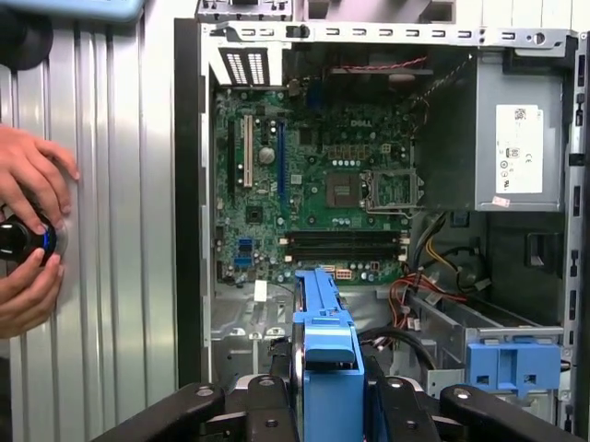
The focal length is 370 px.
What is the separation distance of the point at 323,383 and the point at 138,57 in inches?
18.78

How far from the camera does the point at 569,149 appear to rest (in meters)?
0.314

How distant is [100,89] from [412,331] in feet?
1.597

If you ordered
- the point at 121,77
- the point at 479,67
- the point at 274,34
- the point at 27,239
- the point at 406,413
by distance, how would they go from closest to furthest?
the point at 406,413
the point at 274,34
the point at 479,67
the point at 27,239
the point at 121,77

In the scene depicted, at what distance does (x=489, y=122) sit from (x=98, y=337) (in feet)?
1.685

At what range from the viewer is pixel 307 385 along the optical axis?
0.402 ft

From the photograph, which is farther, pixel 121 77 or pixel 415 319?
pixel 121 77

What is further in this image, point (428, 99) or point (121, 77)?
point (121, 77)

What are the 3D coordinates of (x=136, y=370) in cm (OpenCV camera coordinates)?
(-20.8, 19.1, 47.6)

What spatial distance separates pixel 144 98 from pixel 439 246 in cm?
42.4

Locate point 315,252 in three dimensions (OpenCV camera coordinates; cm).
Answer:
(2.6, 3.4, 45.4)

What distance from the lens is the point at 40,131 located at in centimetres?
45.4

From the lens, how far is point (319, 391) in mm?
123

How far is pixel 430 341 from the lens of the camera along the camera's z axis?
0.392 metres

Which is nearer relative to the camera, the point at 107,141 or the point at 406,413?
the point at 406,413

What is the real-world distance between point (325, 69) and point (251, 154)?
147 millimetres

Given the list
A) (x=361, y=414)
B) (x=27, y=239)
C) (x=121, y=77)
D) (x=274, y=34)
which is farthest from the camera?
(x=121, y=77)

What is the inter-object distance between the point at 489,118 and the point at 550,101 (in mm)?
57

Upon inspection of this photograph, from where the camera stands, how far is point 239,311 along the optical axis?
401mm

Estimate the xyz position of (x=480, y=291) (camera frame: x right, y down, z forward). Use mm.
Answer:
(239, 85, 465)

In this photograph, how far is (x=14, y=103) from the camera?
45.6cm

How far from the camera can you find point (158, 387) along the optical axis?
1.570 ft

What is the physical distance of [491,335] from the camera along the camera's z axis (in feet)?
1.064
